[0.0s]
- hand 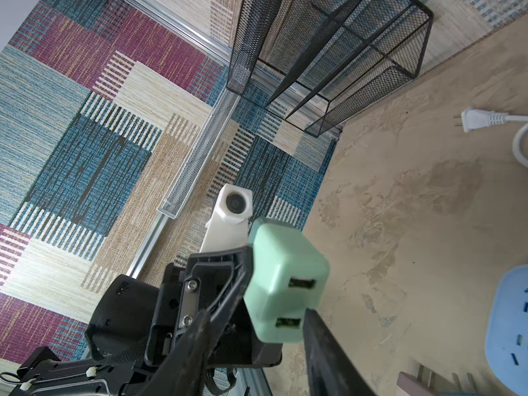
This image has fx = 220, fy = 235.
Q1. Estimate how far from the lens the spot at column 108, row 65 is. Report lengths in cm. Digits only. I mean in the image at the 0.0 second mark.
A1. 62.6

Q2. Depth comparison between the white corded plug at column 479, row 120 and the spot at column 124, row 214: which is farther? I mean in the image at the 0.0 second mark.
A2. spot at column 124, row 214

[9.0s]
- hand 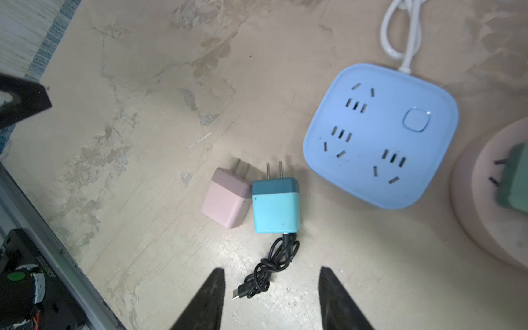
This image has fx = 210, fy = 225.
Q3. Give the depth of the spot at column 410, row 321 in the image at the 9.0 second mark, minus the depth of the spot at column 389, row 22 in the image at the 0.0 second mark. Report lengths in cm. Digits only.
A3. -26.2

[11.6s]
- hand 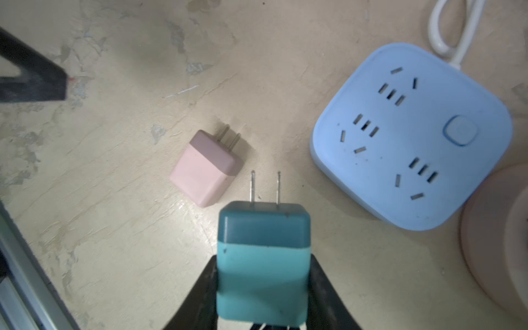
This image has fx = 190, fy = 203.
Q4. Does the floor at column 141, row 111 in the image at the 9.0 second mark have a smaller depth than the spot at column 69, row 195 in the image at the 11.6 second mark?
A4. no

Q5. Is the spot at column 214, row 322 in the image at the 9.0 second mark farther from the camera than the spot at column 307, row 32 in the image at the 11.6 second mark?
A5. no

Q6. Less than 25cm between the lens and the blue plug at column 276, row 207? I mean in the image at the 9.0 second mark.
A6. yes

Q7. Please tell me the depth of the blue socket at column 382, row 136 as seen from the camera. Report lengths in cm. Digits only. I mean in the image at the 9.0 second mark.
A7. 15.6

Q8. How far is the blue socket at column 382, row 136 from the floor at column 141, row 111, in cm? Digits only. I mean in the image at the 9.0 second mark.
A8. 29.5

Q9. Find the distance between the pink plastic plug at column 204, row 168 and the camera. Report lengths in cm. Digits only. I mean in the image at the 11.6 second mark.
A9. 14.1

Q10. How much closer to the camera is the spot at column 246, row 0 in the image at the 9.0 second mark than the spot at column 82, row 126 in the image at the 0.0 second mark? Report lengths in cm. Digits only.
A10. 34.2

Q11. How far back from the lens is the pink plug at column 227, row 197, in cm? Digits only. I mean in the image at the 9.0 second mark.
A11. 19.8

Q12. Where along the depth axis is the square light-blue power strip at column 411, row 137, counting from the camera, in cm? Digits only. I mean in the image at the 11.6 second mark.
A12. 11.7

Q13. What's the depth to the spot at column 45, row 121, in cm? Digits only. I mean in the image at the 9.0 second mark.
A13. 36.1

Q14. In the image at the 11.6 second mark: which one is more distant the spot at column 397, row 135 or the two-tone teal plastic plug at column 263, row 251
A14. spot at column 397, row 135

